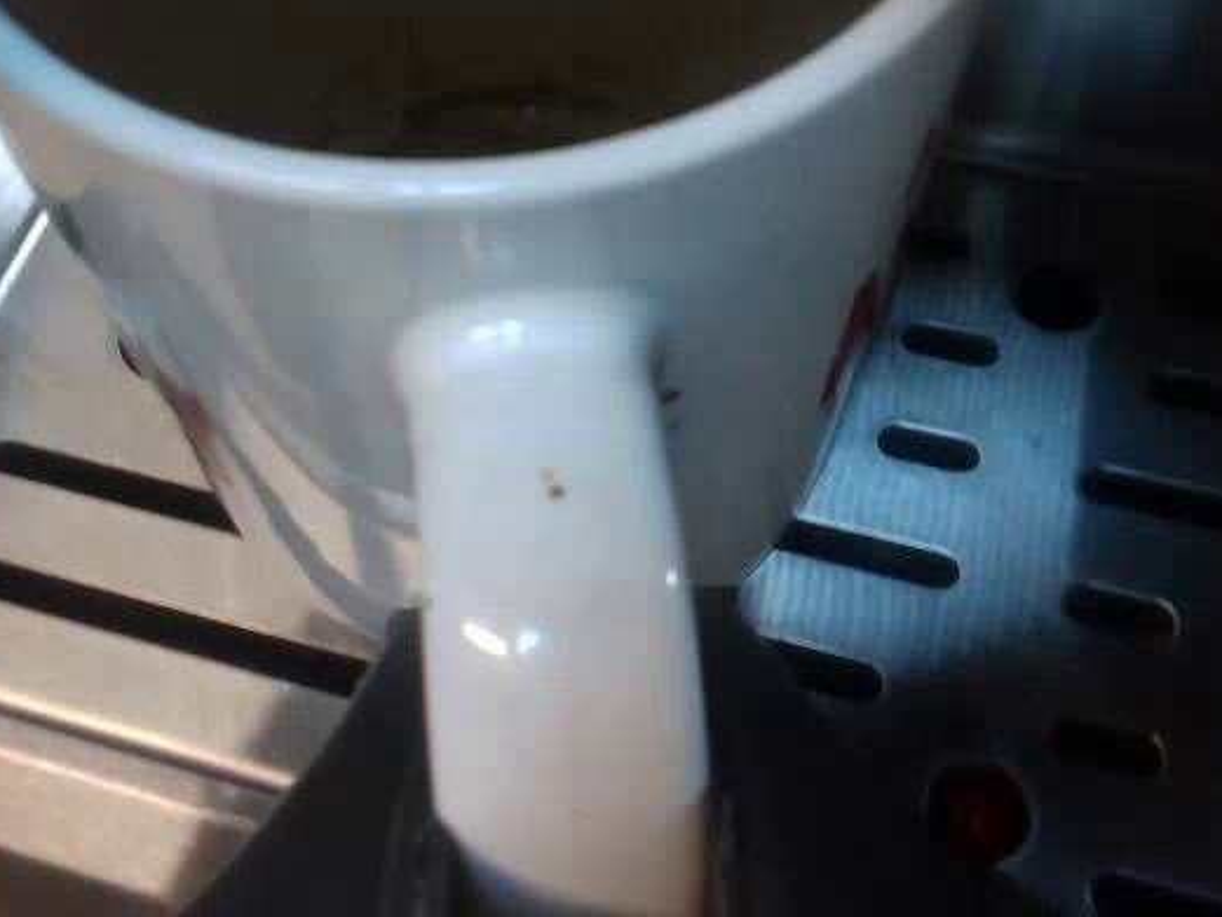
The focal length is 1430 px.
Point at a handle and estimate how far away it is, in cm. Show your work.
Pixel: (564, 681)
Edge pixels: (425, 619), (689, 597)
Apparent size = √((689 − 425)² + (619 − 597)²) = 265 px
True size ≈ 1.6 cm
Depth = focal length × true size ÷ apparent size = 1430 × 1.6 ÷ 265 = 8.6 cm
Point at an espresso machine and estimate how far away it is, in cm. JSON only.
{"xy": [52, 704], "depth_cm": 17.0}
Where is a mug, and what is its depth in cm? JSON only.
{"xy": [338, 55], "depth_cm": 16.2}
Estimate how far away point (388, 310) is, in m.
0.093
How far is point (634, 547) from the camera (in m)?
0.085
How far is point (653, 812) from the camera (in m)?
0.079
